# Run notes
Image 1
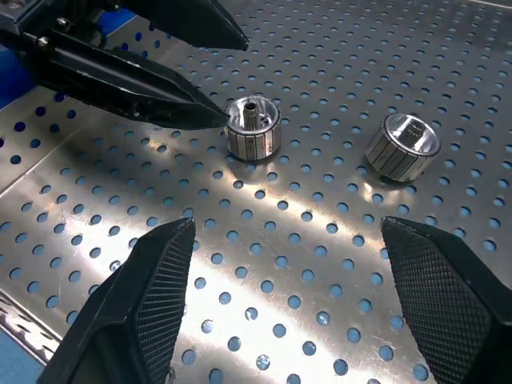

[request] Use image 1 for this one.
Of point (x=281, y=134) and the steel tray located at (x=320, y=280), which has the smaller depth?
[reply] The steel tray located at (x=320, y=280)
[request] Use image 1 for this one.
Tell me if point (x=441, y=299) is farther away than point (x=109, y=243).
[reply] No
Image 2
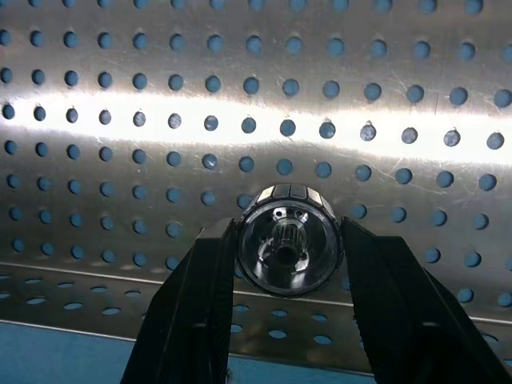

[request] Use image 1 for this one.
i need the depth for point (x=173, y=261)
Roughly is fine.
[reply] 8 cm
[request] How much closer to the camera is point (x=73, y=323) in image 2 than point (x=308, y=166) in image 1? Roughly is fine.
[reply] 7 cm
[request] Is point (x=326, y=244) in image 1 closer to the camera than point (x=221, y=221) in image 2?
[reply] No
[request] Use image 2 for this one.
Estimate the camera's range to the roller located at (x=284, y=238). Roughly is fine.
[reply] 10 cm
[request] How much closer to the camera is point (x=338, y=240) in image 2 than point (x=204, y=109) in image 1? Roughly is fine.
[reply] 5 cm
